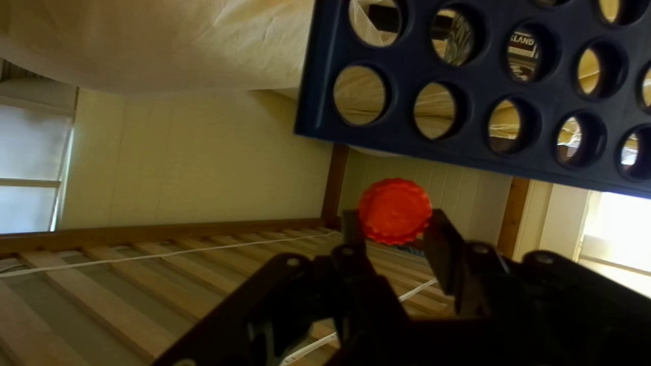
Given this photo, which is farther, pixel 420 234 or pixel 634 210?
pixel 634 210

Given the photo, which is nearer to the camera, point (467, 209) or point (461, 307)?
point (461, 307)

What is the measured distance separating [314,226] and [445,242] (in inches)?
75.13

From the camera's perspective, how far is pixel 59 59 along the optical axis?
42.6cm

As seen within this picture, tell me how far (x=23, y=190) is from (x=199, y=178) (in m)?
0.57

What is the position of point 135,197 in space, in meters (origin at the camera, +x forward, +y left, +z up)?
(1.306, 0.674, -0.041)

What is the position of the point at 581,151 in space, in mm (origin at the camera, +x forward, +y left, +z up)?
(181, -123, 17)

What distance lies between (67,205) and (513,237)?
161.6 cm

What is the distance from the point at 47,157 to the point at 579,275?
4.341ft

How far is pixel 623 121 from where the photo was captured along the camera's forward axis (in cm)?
17.3

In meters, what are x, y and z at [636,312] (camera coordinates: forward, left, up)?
(0.095, -0.078, -0.032)

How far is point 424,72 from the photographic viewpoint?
15.3 centimetres

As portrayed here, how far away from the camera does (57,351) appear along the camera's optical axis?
0.61 meters

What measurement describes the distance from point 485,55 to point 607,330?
0.360 ft

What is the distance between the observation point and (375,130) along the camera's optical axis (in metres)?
0.16

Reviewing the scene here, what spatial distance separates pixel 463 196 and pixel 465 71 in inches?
65.05

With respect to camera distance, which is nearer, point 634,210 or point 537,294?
point 537,294

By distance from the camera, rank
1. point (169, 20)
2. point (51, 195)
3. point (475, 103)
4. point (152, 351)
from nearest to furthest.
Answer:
point (475, 103) → point (169, 20) → point (152, 351) → point (51, 195)

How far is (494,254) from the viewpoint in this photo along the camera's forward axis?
0.409 ft

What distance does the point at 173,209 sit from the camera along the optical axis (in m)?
1.42

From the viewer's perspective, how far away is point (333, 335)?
0.83 meters

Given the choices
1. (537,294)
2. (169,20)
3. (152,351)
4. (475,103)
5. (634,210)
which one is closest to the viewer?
(537,294)

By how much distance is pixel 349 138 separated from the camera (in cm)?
15.4
